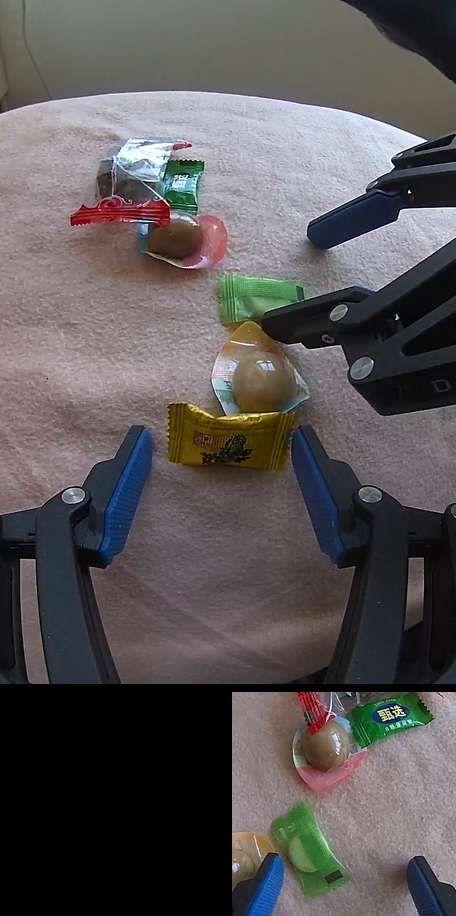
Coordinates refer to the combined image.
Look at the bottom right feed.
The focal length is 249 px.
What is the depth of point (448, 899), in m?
0.081
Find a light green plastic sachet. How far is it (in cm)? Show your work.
Position in the image: (310, 850)
Edges: (286, 811), (331, 891)
Size in pixels = √((331 - 286)² + (891 - 811)²) = 92 px
Physical size ≈ 4.7 cm
Distance = focal length · physical size / size in pixels = 249 · 4.7 / 92 = 12.7 cm
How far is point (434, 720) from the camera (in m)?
0.135
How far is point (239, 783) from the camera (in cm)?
13.3
